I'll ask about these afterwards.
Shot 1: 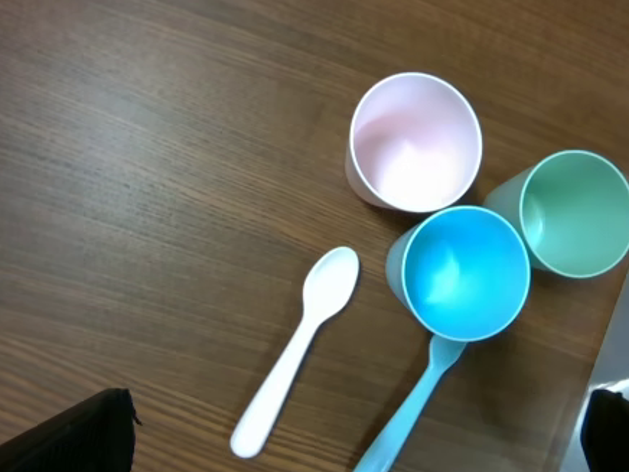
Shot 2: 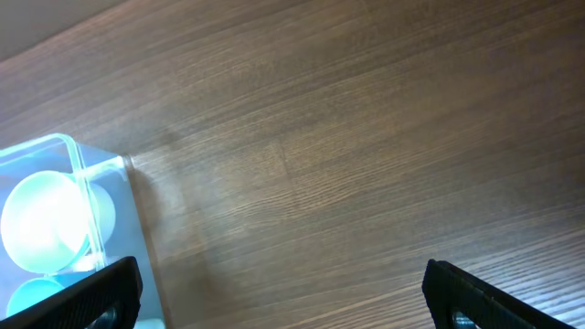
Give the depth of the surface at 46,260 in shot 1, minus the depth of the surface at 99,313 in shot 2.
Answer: 24.7 cm.
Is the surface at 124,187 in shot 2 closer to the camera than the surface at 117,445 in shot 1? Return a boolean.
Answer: False
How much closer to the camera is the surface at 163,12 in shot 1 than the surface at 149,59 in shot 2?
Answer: 9.5 cm.
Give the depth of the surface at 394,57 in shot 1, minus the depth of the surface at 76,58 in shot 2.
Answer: -10.4 cm.
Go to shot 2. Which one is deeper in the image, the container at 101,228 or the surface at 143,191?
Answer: The surface at 143,191.
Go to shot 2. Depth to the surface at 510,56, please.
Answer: ~35.5 cm.
